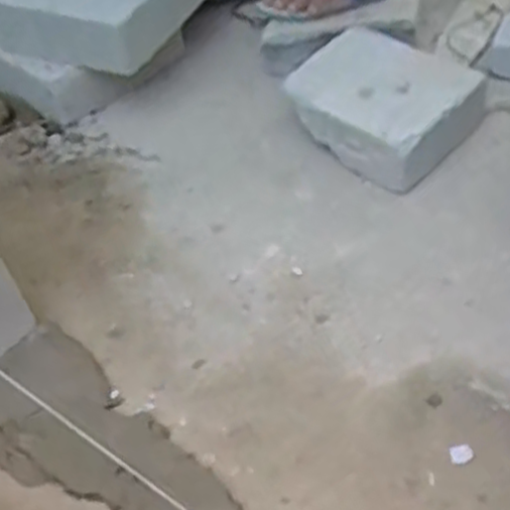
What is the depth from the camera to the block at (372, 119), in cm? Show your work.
Edges: (332, 38), (447, 154)
Physical size across the view: about 19.6 cm
Size in pixels = sqrt((447 - 332)^2 + (154 - 38)^2) = 163 px
Focal length: about 770 px
Distance from the camera = focal length * physical size / size in pixels = 770 * 19.6 / 163 = 92.6 cm
